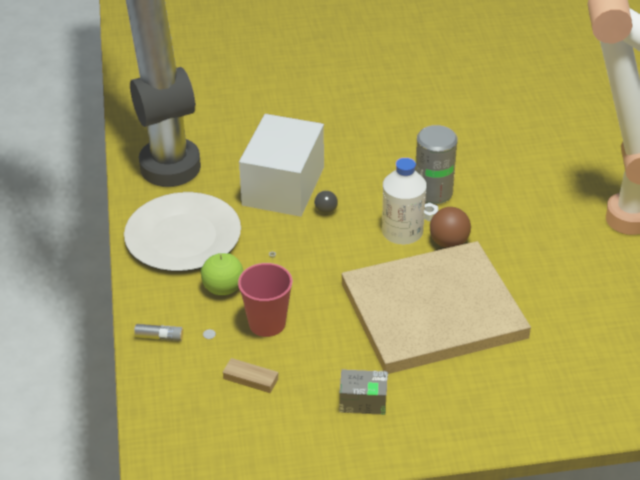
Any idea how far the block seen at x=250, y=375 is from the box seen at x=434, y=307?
0.30 m

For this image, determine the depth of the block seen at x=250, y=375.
I'd say 1.79 m.

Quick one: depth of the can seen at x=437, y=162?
Roughly 2.02 m.

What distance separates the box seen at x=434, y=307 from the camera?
About 1.87 m from the camera.

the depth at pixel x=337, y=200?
It's roughly 2.05 m from the lens.

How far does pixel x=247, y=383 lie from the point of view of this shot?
About 1.79 m from the camera.

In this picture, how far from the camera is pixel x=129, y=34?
2.47 m from the camera.

